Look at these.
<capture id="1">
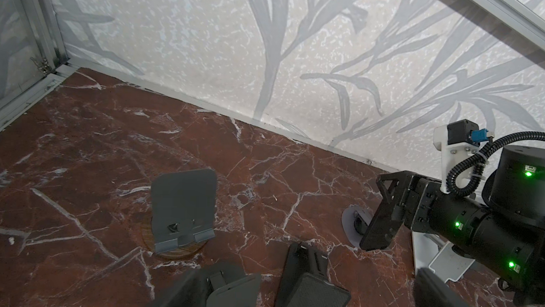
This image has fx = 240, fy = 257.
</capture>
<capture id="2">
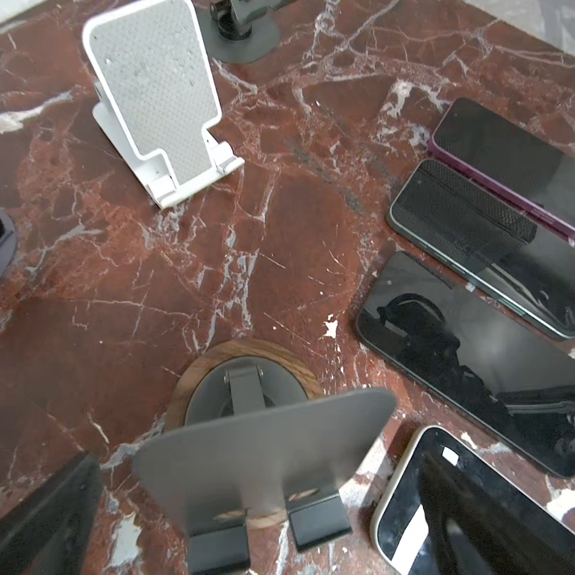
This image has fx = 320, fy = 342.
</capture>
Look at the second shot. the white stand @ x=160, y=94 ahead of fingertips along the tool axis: 16.0 centimeters
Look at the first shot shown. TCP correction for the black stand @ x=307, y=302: 0.2 centimeters to the right, 20.2 centimeters down
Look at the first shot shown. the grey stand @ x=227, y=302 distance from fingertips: 20.5 centimeters
